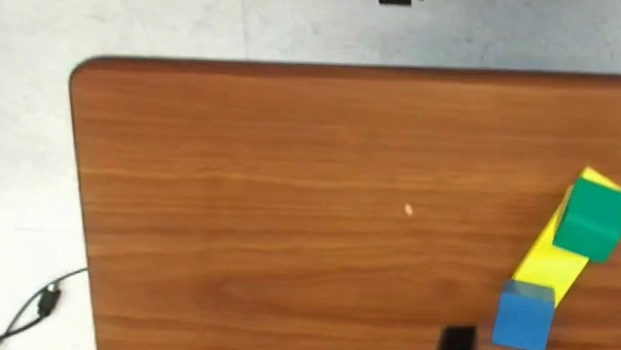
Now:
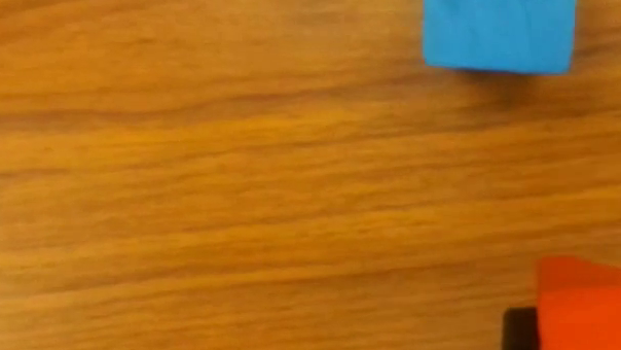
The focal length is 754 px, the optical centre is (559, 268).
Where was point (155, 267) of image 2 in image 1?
out of view
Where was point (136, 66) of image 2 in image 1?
[364, 303]
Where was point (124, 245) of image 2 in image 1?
out of view
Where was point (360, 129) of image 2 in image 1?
hidden
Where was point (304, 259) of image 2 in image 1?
out of view
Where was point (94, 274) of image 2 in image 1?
out of view
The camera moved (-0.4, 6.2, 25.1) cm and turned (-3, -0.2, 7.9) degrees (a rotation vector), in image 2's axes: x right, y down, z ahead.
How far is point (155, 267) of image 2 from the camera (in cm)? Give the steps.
Same point in image 1: out of view, so can't triangulate
Depth by eye ~ 20.0 cm
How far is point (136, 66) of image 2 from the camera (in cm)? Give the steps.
Same point in image 1: (364, 303)
Lens distortion: small
Corrected for the turn = (364, 303) rotated by (3, 0.2, -7.9) degrees = (371, 290)
Parallax in x = 371 - 136 = 235 px
Pixels from centre = 371 - 559 = -188 px
Depth = (focal length * move right - pixels from centre * move ahead) / parallax = (754 * (-0.4) - (-188) * 25.1) / 235 = (-301.6 - (-4718.8)) / 235 = 4417.2 / 235 = 18.8 cm
